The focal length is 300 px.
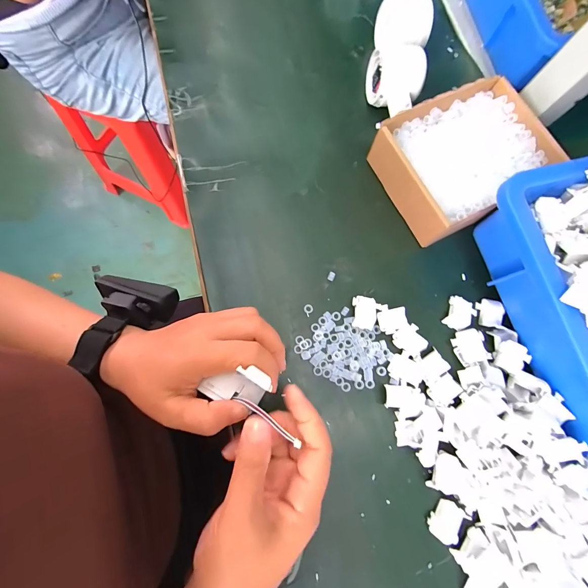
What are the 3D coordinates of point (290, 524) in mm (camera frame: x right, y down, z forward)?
(-2, 140, 181)

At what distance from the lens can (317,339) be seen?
0.302 m

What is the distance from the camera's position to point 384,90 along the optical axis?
1.127ft

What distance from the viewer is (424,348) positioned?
0.307 m

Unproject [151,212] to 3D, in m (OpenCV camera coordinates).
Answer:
(-0.532, -0.305, 1.112)

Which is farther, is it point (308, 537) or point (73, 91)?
point (73, 91)

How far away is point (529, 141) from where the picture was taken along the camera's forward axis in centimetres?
32.8

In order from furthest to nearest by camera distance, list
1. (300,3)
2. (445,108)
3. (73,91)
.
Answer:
(73,91), (300,3), (445,108)

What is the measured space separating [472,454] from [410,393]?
0.072 metres

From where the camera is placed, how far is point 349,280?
0.322 meters

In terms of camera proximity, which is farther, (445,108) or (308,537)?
(445,108)

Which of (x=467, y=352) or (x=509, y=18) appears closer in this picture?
(x=467, y=352)

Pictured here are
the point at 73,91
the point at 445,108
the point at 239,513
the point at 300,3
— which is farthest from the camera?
the point at 73,91

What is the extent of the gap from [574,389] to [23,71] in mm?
971

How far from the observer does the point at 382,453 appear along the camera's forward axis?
0.941 feet

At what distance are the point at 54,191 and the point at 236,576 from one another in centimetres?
141.3

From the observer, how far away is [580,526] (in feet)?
0.887

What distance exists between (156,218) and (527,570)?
122.1 centimetres

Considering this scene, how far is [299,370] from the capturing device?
29.8cm

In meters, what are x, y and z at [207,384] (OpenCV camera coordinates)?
(-0.066, 0.069, 0.229)

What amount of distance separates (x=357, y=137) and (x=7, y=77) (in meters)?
1.546

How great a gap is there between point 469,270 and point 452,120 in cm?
17.3

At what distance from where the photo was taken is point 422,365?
0.301m
